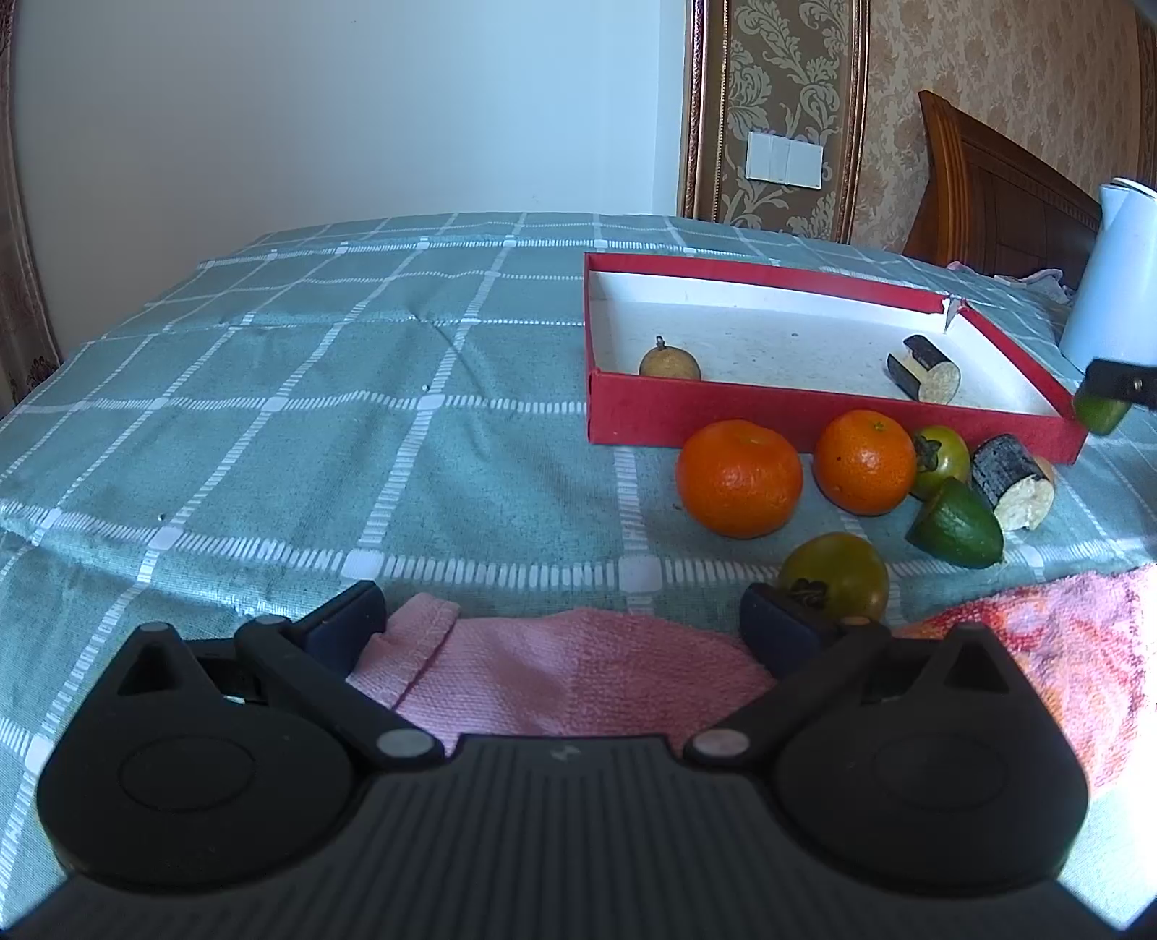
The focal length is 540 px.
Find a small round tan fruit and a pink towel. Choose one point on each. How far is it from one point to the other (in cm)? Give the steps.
Small round tan fruit: pixel (664, 360), depth ≈ 23.7 cm
Pink towel: pixel (576, 674), depth ≈ 12.0 cm
Offset in the image plane ≈ 10.4 cm
Depth offset = 23.7 - 12.0 = 11.7 cm
Total distance = √(offset in the image plane² + depth offset²) = √(10.4² + 11.7²) = 15.7 cm
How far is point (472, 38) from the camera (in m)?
0.665
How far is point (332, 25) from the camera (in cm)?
59.3
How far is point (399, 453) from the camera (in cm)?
21.9
